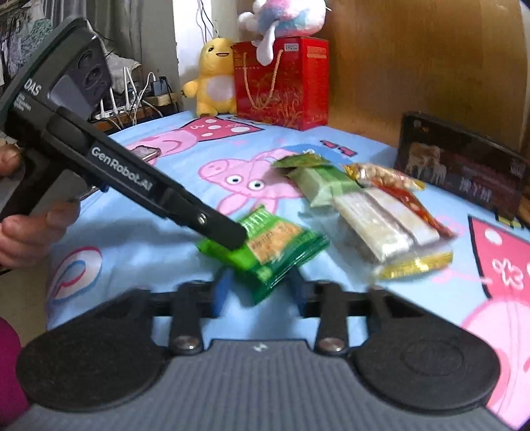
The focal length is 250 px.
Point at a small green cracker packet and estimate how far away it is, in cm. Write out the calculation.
Pixel: (308, 159)
Opposite edges: (274, 161), (326, 159)
Size in the image = sqrt((326 - 274)**2 + (161 - 159)**2) = 52 px
Actual size ~ 6.4 cm
Distance from the camera = focal length * actual size / size in the image = 250 * 6.4 / 52 = 30.8 cm
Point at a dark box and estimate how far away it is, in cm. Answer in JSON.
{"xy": [439, 153], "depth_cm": 24.9}
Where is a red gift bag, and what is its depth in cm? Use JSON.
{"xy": [286, 93], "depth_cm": 46.3}
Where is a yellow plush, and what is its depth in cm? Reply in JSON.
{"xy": [214, 89], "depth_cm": 56.3}
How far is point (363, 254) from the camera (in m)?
0.18
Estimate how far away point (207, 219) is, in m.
0.14
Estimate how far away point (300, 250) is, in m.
0.15
